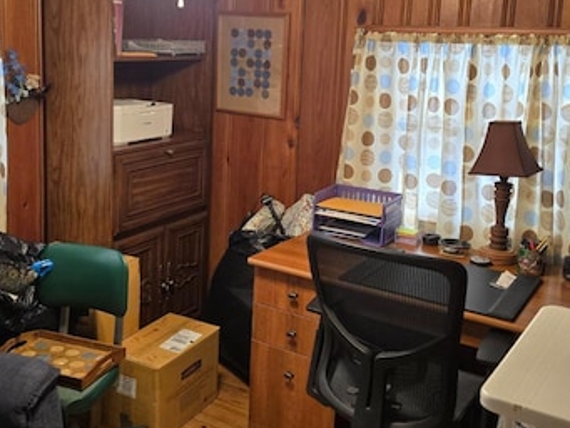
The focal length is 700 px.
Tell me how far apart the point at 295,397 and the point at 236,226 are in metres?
1.21

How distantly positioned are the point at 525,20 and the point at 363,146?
0.89 m

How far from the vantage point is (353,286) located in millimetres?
2209

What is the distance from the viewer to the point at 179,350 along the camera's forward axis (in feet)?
9.99

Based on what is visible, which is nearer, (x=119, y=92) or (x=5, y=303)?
(x=5, y=303)

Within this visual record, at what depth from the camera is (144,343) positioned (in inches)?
121

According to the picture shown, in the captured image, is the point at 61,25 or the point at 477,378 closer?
the point at 477,378

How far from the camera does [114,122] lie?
10.4ft

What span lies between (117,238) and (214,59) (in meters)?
1.12

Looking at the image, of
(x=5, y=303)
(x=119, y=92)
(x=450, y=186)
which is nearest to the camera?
(x=5, y=303)

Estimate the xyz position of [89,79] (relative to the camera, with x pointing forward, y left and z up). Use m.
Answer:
(3.00, 0.86, 0.59)

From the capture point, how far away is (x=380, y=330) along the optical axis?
87.5 inches

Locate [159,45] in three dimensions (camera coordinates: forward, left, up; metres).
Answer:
(3.44, 0.63, 0.84)

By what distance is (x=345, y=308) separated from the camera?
2.28 metres

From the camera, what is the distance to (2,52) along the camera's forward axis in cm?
290

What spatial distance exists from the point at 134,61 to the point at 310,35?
872 millimetres

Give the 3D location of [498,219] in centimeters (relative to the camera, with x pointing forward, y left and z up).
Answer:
(297, -87, -2)

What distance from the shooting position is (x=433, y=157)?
3.19 meters

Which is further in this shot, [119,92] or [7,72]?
[119,92]

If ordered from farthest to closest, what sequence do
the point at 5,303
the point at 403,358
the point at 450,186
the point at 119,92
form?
the point at 119,92 > the point at 450,186 > the point at 5,303 > the point at 403,358

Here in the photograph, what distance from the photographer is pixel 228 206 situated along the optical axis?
3.88 metres

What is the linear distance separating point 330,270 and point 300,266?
21.2 inches

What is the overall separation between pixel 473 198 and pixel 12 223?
2.06 meters
